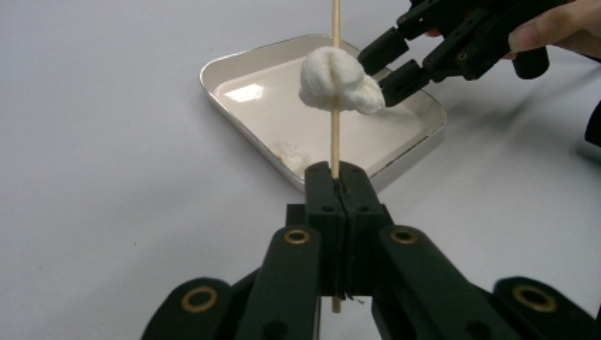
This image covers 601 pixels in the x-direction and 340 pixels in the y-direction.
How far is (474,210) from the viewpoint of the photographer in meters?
0.203

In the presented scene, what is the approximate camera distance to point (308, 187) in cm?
9.2

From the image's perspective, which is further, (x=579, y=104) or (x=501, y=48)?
(x=579, y=104)

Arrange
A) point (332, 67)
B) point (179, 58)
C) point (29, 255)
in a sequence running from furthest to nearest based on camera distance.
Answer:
point (179, 58) → point (29, 255) → point (332, 67)

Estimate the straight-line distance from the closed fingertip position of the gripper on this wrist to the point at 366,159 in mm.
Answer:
110

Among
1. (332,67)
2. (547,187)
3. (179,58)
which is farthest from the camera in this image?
(179,58)

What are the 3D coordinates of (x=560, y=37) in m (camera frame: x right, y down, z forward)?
(0.156, -0.080, 0.183)

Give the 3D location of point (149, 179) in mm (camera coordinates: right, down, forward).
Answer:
(-88, 5, 179)

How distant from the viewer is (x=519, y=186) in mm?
225

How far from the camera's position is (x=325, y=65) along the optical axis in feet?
0.372

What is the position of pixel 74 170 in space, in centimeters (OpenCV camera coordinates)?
(-13.0, 0.0, 17.5)

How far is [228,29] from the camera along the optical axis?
1.022 ft

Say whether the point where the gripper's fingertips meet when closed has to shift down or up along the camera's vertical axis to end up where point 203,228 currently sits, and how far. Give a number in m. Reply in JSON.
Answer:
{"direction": "down", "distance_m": 0.024}

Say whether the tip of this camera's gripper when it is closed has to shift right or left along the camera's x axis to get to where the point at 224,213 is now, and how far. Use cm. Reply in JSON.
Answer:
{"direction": "left", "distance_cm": 5.2}

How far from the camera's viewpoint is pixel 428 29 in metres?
0.245

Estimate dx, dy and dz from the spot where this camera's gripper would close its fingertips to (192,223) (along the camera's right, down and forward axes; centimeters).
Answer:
(-6.8, 2.1, 5.1)

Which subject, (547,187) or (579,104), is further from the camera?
(579,104)

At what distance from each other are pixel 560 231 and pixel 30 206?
31.5 cm

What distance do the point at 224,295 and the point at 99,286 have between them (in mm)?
114

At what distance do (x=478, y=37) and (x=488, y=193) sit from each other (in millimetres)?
105

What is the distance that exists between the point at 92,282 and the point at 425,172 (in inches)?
8.14

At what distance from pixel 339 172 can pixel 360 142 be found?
12.7 centimetres

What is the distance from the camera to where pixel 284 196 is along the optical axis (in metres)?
0.186

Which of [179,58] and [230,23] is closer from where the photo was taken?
[179,58]

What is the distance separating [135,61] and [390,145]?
0.216 metres

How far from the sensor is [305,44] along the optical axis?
0.288 m

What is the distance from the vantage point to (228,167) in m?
0.194
